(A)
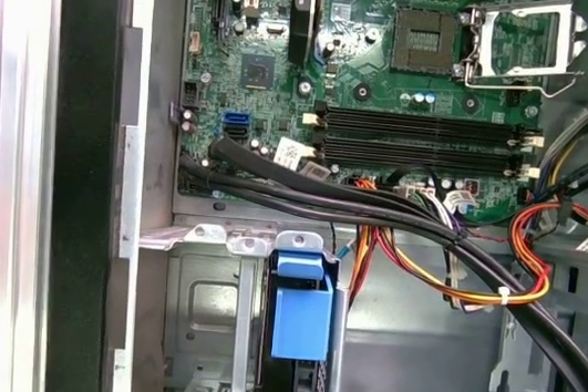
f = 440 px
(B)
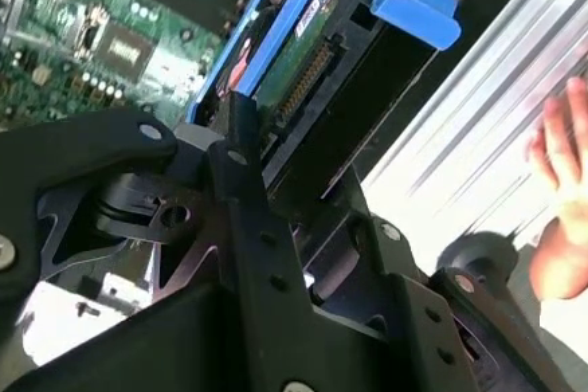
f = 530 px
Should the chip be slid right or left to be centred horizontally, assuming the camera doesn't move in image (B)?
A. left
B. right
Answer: B
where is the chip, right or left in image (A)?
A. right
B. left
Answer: A
